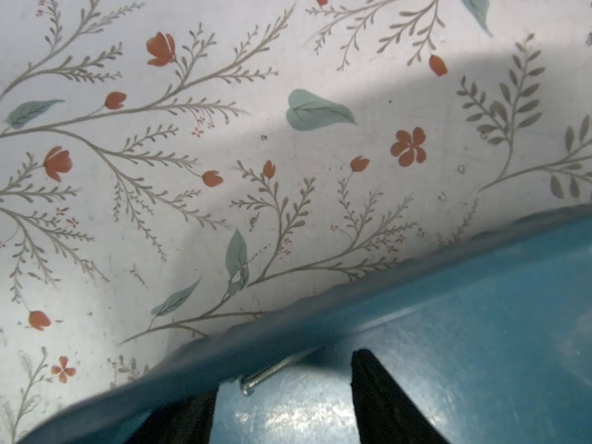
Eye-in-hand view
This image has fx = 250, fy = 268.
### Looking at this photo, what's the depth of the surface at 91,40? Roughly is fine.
12 cm

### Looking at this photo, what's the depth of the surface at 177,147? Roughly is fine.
12 cm

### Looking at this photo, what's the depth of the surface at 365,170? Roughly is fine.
11 cm

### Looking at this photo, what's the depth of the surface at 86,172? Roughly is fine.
12 cm

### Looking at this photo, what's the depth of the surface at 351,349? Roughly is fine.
10 cm

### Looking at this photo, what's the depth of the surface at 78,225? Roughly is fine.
12 cm

